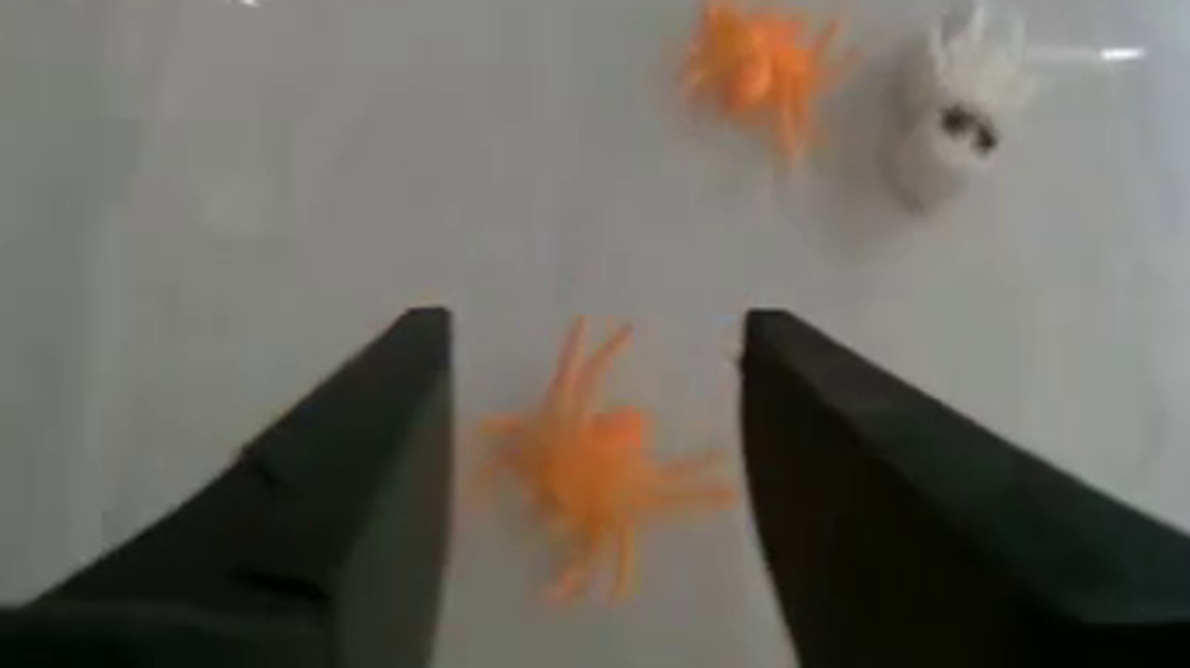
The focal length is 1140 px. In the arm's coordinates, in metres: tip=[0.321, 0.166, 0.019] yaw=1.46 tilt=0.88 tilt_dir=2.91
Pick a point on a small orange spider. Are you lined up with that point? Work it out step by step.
Small orange spider: pixel (757, 64)
Going straight down, the gripper lands at: (568, 456)
Gap right in the image: about 0.029 m
Gap up in the image: about 0.059 m
Image right, in the arm's axes = (cos(yaw), sin(yaw)) = (cos(1.46), sin(1.46)) = (0.111, 0.994)
Image up, in the arm's axes = (-sin(yaw), cos(yaw)) = (-0.994, 0.111)
Move = gap right * image right + gap up * image up = 0.029 * (0.111, 0.994) + 0.059 * (-0.994, 0.111) = (-0.055, 0.035) m
New position = tip + move = (0.321, 0.166) + (-0.055, 0.035) = (0.266, 0.201) m
Distance to move = sqrt((-0.055)^2 + 0.035^2) = 0.065 m
Lined up (within 0.02 m)? 0.065 >= 0.02, so no
